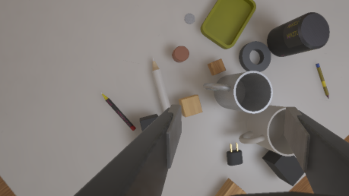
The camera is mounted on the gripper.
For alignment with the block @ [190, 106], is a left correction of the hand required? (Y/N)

Y

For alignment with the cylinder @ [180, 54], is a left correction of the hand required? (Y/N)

Y

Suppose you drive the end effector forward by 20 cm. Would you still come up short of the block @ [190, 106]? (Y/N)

Y

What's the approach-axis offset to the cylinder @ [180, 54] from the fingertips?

~33.4 cm

